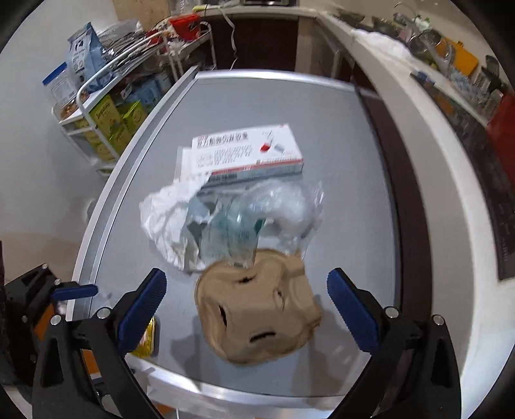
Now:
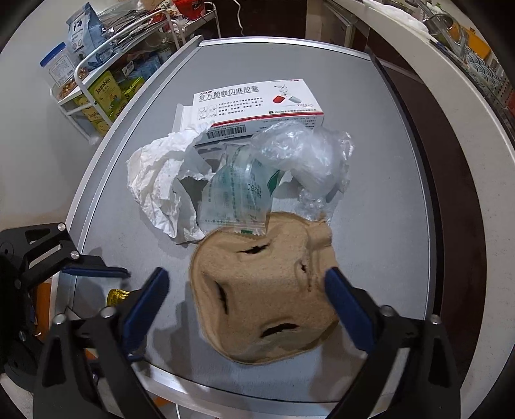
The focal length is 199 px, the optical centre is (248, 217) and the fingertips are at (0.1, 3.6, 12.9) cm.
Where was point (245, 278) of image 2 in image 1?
[238, 300]
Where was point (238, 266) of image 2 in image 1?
[233, 290]
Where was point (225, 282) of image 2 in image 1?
[224, 303]
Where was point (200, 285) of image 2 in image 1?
[203, 305]
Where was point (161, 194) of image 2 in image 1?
[172, 237]
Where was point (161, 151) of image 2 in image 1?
[170, 201]
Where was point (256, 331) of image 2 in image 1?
[246, 338]
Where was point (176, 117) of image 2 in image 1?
[177, 161]
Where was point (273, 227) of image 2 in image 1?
[259, 261]
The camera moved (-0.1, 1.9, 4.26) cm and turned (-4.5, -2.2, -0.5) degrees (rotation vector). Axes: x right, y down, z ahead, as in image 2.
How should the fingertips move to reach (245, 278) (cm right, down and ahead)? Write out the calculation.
Same point in image 1: (238, 300)
Lens distortion: small
Corrected for the turn = (238, 300) rotated by (4.5, 2.2, 0.5) degrees = (245, 282)
Disparity in y = 282 - 278 = 4 px, too small to triangulate
Depth: about 12.2 cm
Right of the camera = (x - centre x) * depth / focal length = (245 - 248) * 12.2 / 199 = -0.2 cm
Down from the camera = (y - centre y) * depth / focal length = (278 - 217) * 12.2 / 199 = 3.7 cm
From the fingertips = (right, down, depth) - fingertips = (-0.2, 3.7, 12.2) - (0.1, 3.6, 12.9) = (-0.3, 0.1, -0.7) cm
Between the fingers? yes
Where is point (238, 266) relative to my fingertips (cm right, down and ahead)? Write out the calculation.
Same point in image 1: (233, 290)
Lens distortion: small
Corrected for the turn = (233, 290) rotated by (4.5, 2.2, 0.5) degrees = (240, 272)
Disparity in y = 272 - 266 = 6 px, too small to triangulate
Depth: about 12.7 cm
Right of the camera = (x - centre x) * depth / focal length = (238 - 248) * 12.7 / 199 = -0.6 cm
Down from the camera = (y - centre y) * depth / focal length = (266 - 217) * 12.7 / 199 = 3.1 cm
From the fingertips = (right, down, depth) - fingertips = (-0.6, 3.1, 12.7) - (0.1, 3.6, 12.9) = (-0.7, -0.5, -0.2) cm
Between the fingers? yes
